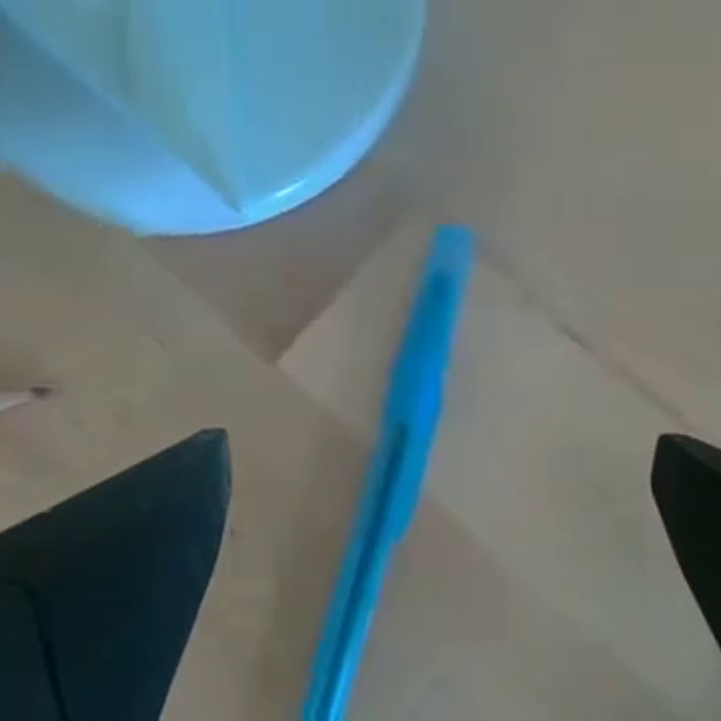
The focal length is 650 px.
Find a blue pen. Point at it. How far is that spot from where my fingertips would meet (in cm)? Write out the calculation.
Where the fingertips would meet: at (454, 469), depth ≈ 10.9 cm
Blue pen: at (389, 471), depth ≈ 13.7 cm
Ahead = object depth - fingertip depth = 13.7 - 10.9 = 2.8 cm
Right of the fingertips ≈ -1.1 cm
Down from the fingertips ≈ 0.5 cm
Distance = sqrt(ahead^2 + right^2 + down^2) = sqrt(2.8^2 + (-1.1)^2 + 0.5^2) = 3.0 cm
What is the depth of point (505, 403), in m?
0.139
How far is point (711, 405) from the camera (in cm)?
13.6
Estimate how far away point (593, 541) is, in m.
0.136
